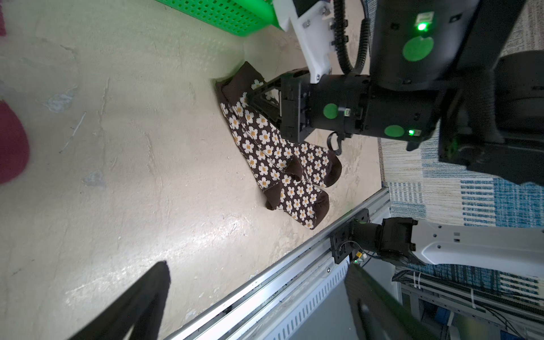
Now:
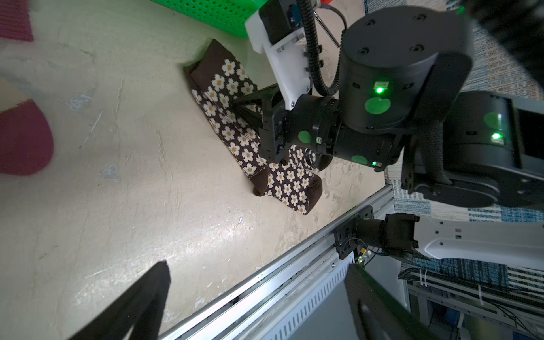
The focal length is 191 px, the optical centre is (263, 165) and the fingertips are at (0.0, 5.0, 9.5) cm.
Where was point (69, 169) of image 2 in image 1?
[47, 176]
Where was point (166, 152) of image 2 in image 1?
[156, 157]
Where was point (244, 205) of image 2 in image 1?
[238, 211]
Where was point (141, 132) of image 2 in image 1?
[129, 135]
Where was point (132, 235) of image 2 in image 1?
[118, 245]
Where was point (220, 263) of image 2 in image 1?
[213, 272]
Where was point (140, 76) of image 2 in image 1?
[127, 75]
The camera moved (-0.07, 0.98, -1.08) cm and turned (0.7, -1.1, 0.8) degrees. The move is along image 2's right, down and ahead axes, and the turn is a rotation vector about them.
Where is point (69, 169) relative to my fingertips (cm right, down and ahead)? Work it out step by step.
Same point in image 1: (47, 176)
Lens distortion: small
Corrected for the turn = (47, 176) rotated by (-0.7, 1.1, -0.8) degrees = (55, 181)
Shift in x = 55 - 69 = -14 px
Pixels from centre = 55 - 263 = -208 px
Depth = (focal length * move right - pixels from centre * move ahead) / shift = (191 * (-0.07) - (-208) * (-1.08)) / (-14) = (-13.37 - 224.64) / (-14) = -238.01 / (-14) = 17.0 cm
Right of the camera = (x - centre x) * depth / focal length = (69 - 263) * 17.0 / 191 = -17.3 cm
Down from the camera = (y - centre y) * depth / focal length = (169 - 165) * 17.0 / 191 = 0.4 cm
From the fingertips = (right, down, depth) - fingertips = (-17.3, 0.4, 17.0) - (0.0, 5.0, 9.5) = (-17.3, -4.6, 7.5) cm
Between the fingers? no
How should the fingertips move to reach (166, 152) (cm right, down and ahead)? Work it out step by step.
Same point in image 1: (156, 157)
Lens distortion: small
Corrected for the turn = (156, 157) rotated by (-0.7, 1.1, -0.8) degrees = (161, 161)
Shift in y = 161 - 152 = 9 px, too small to triangulate
Depth ~ 22.2 cm
Right of the camera = (x - centre x) * depth / focal length = (166 - 263) * 22.2 / 191 = -11.3 cm
Down from the camera = (y - centre y) * depth / focal length = (152 - 165) * 22.2 / 191 = -1.5 cm
From the fingertips = (right, down, depth) - fingertips = (-11.3, -1.5, 22.2) - (0.0, 5.0, 9.5) = (-11.3, -6.5, 12.7) cm
Between the fingers? no
